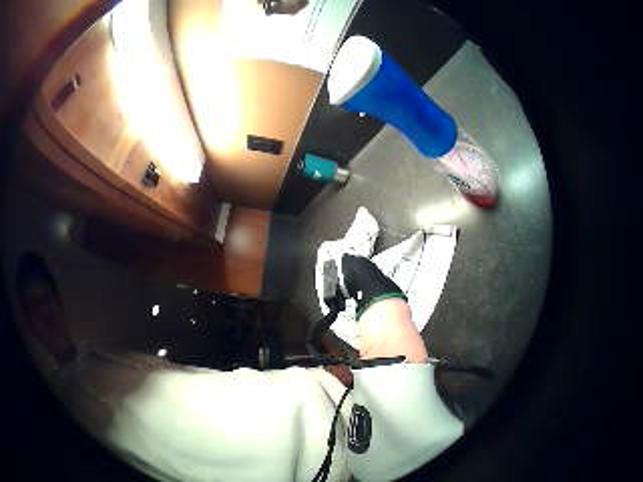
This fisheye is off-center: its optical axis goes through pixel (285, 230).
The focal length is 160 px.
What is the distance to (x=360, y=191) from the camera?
0.434 metres

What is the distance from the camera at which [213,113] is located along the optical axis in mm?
360

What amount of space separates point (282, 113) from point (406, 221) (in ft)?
1.341

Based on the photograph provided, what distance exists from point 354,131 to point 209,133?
457mm

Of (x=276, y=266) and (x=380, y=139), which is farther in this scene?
(x=276, y=266)

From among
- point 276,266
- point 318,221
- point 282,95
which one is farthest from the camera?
point 276,266

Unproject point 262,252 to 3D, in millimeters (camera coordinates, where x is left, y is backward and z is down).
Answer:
(150, -1002, 140)

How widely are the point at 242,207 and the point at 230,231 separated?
0.609ft

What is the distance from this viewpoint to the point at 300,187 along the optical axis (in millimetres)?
711

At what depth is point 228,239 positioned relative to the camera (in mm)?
983

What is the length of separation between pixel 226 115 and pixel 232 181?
0.385m

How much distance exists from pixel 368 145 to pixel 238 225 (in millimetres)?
865

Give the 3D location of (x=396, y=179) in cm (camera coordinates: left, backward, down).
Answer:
(-25.3, -29.7, -11.6)

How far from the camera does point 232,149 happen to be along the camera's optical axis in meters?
0.516

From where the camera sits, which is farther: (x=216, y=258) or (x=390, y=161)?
(x=216, y=258)

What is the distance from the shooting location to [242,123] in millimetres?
402

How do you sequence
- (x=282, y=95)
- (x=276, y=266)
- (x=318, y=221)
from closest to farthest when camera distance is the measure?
1. (x=282, y=95)
2. (x=318, y=221)
3. (x=276, y=266)

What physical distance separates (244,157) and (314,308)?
0.655 m

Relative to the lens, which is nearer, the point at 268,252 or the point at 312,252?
the point at 312,252

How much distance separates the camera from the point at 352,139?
1.317 feet

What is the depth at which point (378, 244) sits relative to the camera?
0.334m

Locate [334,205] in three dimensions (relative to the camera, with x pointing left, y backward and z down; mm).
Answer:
(-190, -585, -96)

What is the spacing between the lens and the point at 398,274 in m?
0.256
